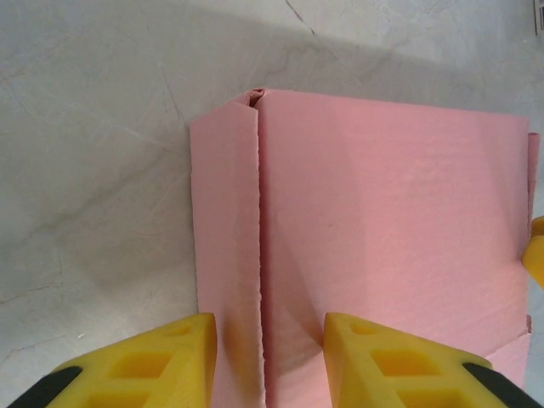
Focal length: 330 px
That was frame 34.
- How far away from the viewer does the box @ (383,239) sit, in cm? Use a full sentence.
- The z-distance from the camera to the box @ (383,239) is 10.3 cm.
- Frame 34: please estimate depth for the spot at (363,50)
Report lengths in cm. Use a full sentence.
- The camera is separated from the spot at (363,50) by 14.9 cm.
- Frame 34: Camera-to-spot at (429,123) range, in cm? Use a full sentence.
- Seen from the camera, the spot at (429,123) lies at a depth of 11.1 cm.
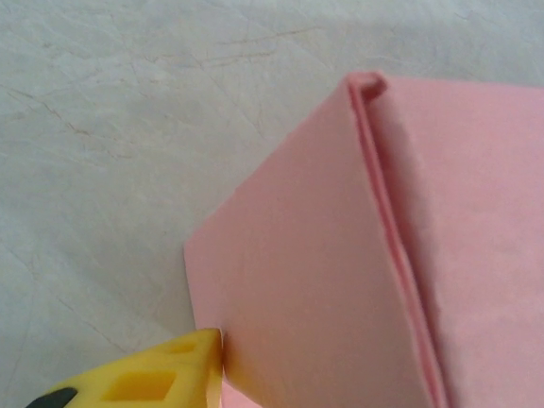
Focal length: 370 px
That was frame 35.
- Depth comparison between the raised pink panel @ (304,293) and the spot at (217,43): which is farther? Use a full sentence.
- From the camera's viewpoint, the farther of the raised pink panel @ (304,293) and the spot at (217,43) is the spot at (217,43).
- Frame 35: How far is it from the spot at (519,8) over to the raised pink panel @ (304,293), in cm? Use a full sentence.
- The distance from the spot at (519,8) to the raised pink panel @ (304,293) is 24.5 cm.
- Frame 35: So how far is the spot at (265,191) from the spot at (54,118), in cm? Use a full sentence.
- The Euclidean distance from the spot at (265,191) to the spot at (54,118) measures 8.3 cm.
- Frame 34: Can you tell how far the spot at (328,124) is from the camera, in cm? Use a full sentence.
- In camera coordinates, the spot at (328,124) has a depth of 8.9 cm.
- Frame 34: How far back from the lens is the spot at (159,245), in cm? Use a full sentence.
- The spot at (159,245) has a depth from the camera of 11.1 cm.
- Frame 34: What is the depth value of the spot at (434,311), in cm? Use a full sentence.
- The spot at (434,311) appears at a camera distance of 12.1 cm.
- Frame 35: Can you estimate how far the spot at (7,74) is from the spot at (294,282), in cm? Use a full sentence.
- The direct distance between the spot at (294,282) and the spot at (7,74) works out to 11.0 cm.
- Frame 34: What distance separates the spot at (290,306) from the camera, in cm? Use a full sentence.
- The spot at (290,306) sits 8.6 cm from the camera.
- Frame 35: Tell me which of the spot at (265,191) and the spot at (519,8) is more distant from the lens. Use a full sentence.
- Of the two, the spot at (265,191) and the spot at (519,8), the farther is the spot at (519,8).
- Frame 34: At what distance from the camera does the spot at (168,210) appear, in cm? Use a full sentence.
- The spot at (168,210) appears at a camera distance of 11.1 cm.
